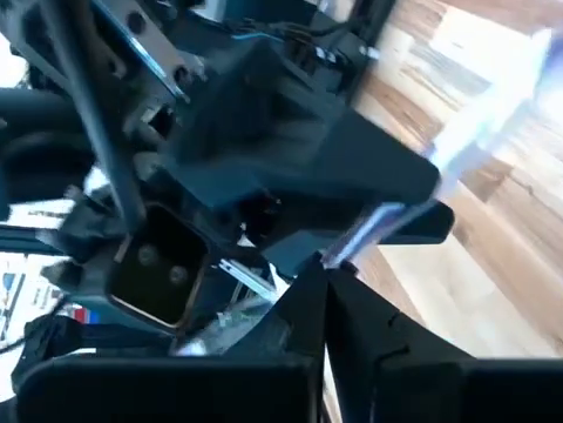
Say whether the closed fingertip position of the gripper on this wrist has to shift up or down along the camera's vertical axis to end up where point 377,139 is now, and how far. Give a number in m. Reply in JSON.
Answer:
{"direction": "up", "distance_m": 0.041}

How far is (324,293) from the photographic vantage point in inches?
3.28

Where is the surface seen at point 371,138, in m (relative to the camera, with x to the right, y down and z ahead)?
(0.027, -0.022, 0.116)

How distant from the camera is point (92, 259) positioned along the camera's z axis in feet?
0.502

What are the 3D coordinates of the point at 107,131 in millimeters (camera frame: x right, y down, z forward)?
(-56, -26, 124)

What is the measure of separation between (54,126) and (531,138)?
0.337 meters

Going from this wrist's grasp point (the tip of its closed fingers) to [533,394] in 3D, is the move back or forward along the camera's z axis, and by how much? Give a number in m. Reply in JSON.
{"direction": "back", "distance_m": 0.074}

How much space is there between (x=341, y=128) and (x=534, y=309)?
0.872 ft

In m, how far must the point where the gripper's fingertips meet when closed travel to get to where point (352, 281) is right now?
0.019

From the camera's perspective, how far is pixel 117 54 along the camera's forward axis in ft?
0.412

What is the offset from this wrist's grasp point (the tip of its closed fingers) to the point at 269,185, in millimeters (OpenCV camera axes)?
(-17, -28, 17)

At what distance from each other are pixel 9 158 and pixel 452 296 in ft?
1.177

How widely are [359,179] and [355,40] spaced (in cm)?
47.9

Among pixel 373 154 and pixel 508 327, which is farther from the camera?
pixel 508 327

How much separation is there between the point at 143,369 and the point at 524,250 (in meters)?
0.339

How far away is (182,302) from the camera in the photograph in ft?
0.552

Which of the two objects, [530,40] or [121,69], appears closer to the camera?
[121,69]

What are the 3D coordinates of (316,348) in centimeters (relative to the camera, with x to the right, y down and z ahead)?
(0.6, 2.2, 6.0)

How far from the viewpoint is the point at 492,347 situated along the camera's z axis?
0.318 metres

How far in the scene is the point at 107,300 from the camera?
0.470 feet

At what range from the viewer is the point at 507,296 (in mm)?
311

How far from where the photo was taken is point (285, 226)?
0.159 meters

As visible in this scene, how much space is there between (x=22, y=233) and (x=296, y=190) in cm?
60.4

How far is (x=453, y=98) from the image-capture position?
1.274 feet

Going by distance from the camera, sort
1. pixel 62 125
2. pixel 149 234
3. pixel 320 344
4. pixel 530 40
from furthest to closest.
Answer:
1. pixel 530 40
2. pixel 62 125
3. pixel 149 234
4. pixel 320 344

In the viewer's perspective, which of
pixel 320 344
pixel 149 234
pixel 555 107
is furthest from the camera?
pixel 555 107

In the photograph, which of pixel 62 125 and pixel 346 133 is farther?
pixel 62 125
